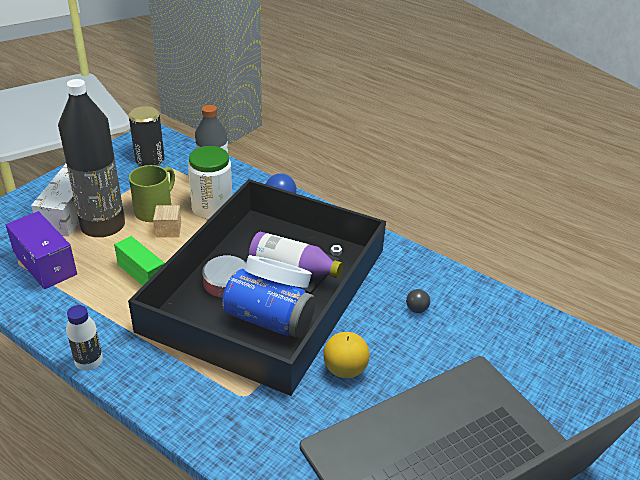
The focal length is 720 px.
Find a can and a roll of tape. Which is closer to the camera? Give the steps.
Can: at (146, 136), depth ≈ 155.8 cm
Roll of tape: at (278, 272), depth ≈ 118.7 cm
Depths: 118.7 < 155.8
Closer: roll of tape
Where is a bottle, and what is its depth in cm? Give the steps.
Pixel: (91, 164)
Edges: (66, 162), (113, 153)
Apparent span = √((113 − 66)² + (162 − 153)²) = 48 px
Physical span ≈ 8.5 cm
Depth = focal length × physical span / apparent span = 720 × 8.5 / 48 = 127.5 cm
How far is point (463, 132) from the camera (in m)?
3.25
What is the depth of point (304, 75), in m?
3.63
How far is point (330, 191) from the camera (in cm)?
284.9
